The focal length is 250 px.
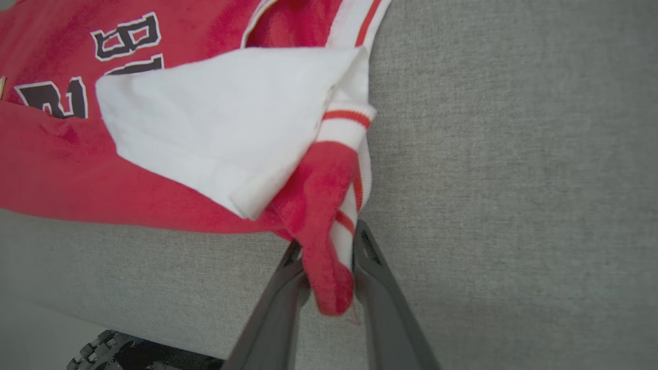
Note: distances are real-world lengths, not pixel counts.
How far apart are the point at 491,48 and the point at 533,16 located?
2.3 centimetres

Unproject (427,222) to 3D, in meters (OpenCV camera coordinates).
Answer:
(0.045, 0.017, 0.112)

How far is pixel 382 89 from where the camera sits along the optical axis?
11.6 centimetres

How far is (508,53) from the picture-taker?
10.5 cm

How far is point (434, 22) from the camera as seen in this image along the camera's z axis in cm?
11.3

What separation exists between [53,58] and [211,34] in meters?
0.129

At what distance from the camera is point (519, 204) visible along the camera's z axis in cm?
10.1

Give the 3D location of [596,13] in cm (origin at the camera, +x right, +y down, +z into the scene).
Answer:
(11.5, -7.3, 9.8)

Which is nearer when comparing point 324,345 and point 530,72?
point 530,72

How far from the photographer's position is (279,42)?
0.375ft

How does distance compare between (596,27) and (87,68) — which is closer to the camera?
(596,27)

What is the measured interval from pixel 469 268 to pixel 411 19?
0.115m

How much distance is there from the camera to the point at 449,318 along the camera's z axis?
0.109 meters

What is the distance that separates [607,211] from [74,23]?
302 mm

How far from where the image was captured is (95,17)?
149 mm

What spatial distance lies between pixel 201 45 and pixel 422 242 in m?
0.144

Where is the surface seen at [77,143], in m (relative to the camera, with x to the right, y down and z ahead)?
(-0.149, -0.024, 0.146)

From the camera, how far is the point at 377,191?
117 millimetres

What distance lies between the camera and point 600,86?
9.5 cm

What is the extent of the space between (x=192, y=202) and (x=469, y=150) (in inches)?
5.20
